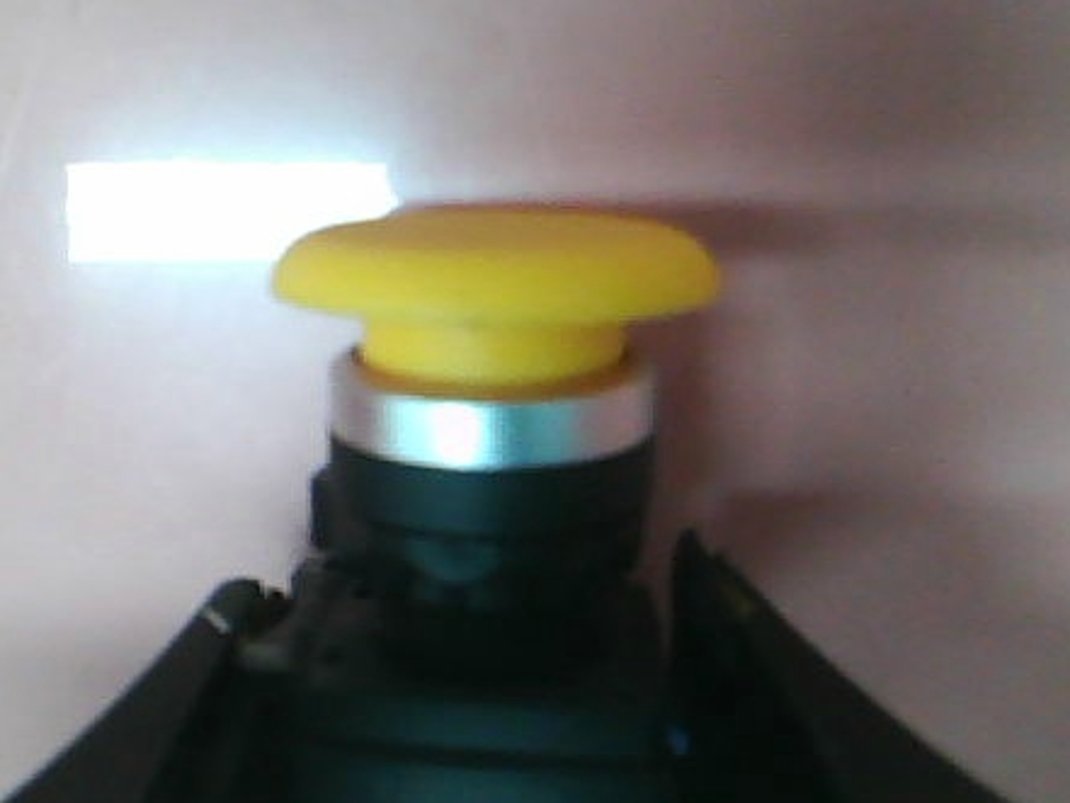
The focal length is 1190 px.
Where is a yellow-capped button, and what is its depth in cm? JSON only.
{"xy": [476, 299], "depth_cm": 8.9}
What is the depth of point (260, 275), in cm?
13.5
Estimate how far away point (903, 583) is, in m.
0.134
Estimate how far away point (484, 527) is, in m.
0.094
